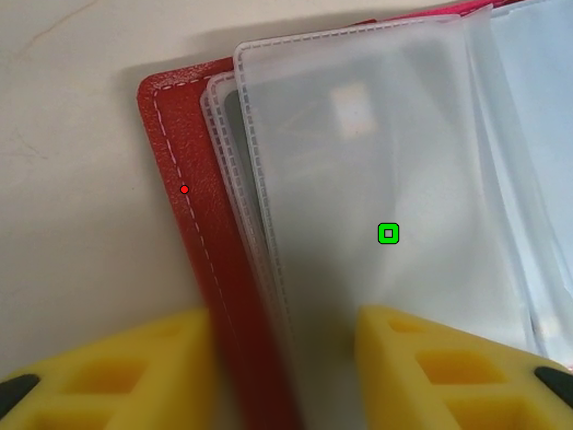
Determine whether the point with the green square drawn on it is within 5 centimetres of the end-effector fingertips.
Yes
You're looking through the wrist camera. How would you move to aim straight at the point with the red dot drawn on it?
2.1 centimetres to the left, then 2.8 centimetres up
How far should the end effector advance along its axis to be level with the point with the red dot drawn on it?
1.1 centimetres
